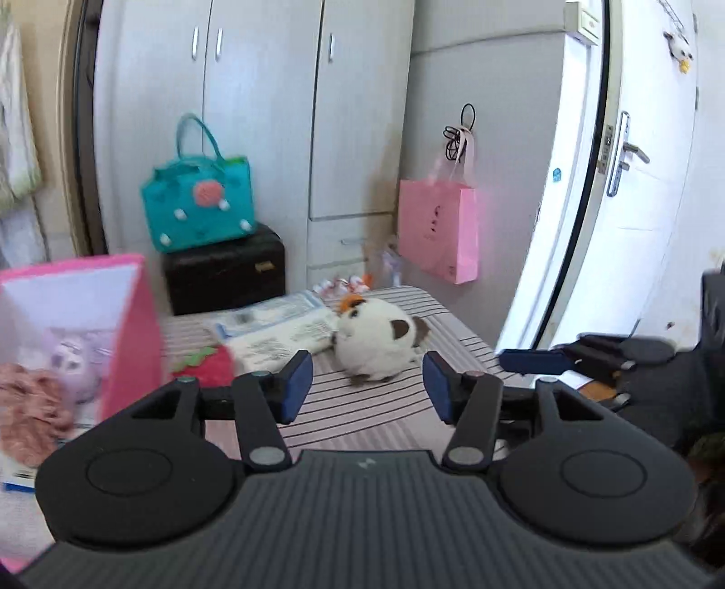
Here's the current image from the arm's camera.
(1) Work out which of the red strawberry plush located at <206, 366> and the white plastic package located at <281, 331> is closer to the camera.
(a) the red strawberry plush
(b) the white plastic package
Solution: a
(2) Which is nearer in depth, the open pink box located at <132, 335> or the round white plush located at <379, 341>?
(a) the round white plush
(b) the open pink box
Solution: b
(3) Which is farther out, the pink paper bag located at <440, 234> or the teal bag located at <197, 206>?
(a) the pink paper bag
(b) the teal bag
Solution: a
(4) Camera-wise, the spot at <575, 317> or the spot at <505, 48>, which is closer?
(a) the spot at <505, 48>
(b) the spot at <575, 317>
Solution: a
(5) How far would I have to move to get from the white plastic package located at <281, 331> to the round white plush located at <379, 341> in a straight line?
(a) 215 mm
(b) 107 mm
Solution: b
(6) Range to the black case located at <227, 272>?
(a) 218 mm
(b) 424 mm
(c) 824 mm
(d) 112 mm
Solution: c
(7) Which is closer: the spot at <541, 293>, the spot at <628, 325>?
(a) the spot at <628, 325>
(b) the spot at <541, 293>
Solution: b
